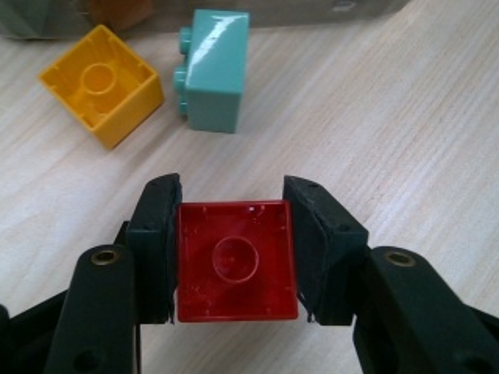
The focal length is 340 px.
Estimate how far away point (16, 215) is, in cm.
13.2
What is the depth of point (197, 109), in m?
0.121
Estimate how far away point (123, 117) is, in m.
0.123
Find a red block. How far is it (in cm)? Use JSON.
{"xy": [236, 276], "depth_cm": 8.7}
